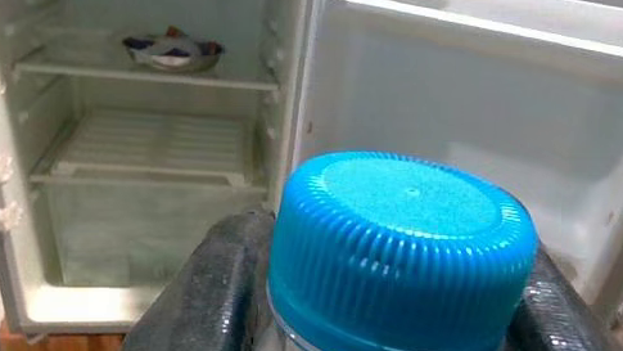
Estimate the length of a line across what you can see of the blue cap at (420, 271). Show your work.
Physical size: about 3.2 cm
Edge pixels: (274, 237), (520, 295)
Size in the image = sqrt((520 - 274)^2 + (295 - 237)^2) = 253 px
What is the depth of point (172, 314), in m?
0.07
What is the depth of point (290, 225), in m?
0.07
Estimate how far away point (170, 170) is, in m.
0.87
